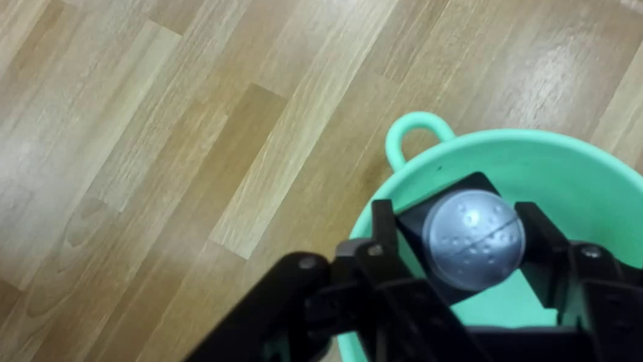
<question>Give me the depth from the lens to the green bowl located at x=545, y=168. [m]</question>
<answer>around 0.216 m</answer>
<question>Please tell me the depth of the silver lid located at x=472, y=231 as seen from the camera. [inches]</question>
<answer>around 5.5 in</answer>
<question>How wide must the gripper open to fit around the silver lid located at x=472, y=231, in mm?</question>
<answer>around 32 mm</answer>
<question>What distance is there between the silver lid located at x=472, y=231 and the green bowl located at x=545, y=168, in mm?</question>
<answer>around 94 mm</answer>
